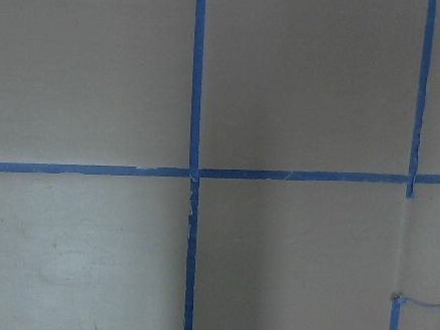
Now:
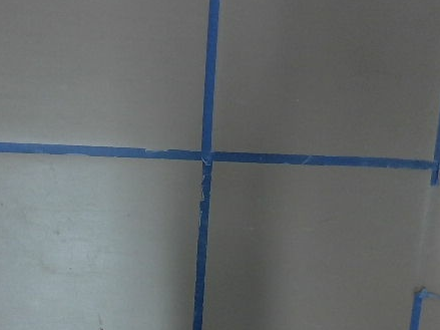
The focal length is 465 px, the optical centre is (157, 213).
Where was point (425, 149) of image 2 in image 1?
[400, 164]
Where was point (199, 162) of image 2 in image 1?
[188, 179]
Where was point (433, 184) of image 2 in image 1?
[408, 196]
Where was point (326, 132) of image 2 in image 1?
[306, 149]
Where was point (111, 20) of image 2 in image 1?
[103, 47]
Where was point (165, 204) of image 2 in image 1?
[156, 218]
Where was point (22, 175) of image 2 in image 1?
[21, 192]
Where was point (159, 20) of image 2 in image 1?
[148, 47]
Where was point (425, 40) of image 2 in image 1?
[398, 62]
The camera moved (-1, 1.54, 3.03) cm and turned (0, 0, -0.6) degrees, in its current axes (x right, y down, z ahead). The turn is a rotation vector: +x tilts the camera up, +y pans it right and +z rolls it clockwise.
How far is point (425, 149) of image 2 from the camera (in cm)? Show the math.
Match in image 1: (400, 164)
Lens distortion: small
With the camera's turn undone = (400, 164) rotated by (0, 0, 0.6) degrees = (400, 167)
Disparity in x = 400 − 425 = -25 px
Pixels from centre = 400 − 157 = 243 px
Depth = (focal length × move right − pixels from centre × move ahead) / disparity = (465 × (-1) − 243 × 3.03) / (-25) = (-465 − 736.29) / (-25) = -1201.29 / (-25) = 48.1 cm
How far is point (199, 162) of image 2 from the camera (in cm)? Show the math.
Match in image 1: (188, 179)
Lens distortion: small
With the camera's turn undone = (188, 179) rotated by (0, 0, 0.6) degrees = (188, 179)
Disparity in y = 179 − 162 = 17 px
Pixels from centre = 179 − 213 = -34 px
Depth = (focal length × move down − pixels from centre × move ahead) / disparity = (465 × 1.54 − (-34) × 3.03) / 17 = (716.1 − (-103.02)) / 17 = 819.12 / 17 = 48.2 cm
